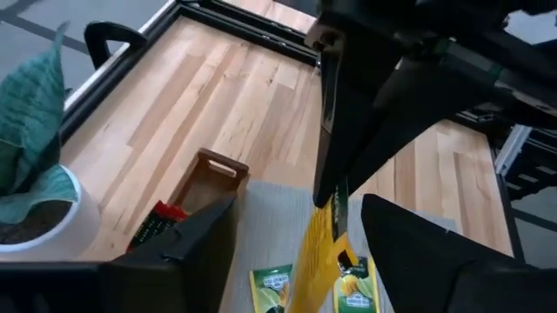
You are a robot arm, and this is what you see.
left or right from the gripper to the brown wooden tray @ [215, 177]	Left
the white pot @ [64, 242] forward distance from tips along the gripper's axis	14 centimeters
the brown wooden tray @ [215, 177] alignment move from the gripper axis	10 centimeters left, then 11 centimeters down
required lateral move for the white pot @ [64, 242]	Left
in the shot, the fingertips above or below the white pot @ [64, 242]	Above
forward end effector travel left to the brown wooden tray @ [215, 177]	27 centimeters
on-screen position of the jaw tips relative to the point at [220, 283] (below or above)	Above
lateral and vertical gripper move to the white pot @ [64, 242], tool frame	23 centimeters left, then 12 centimeters down
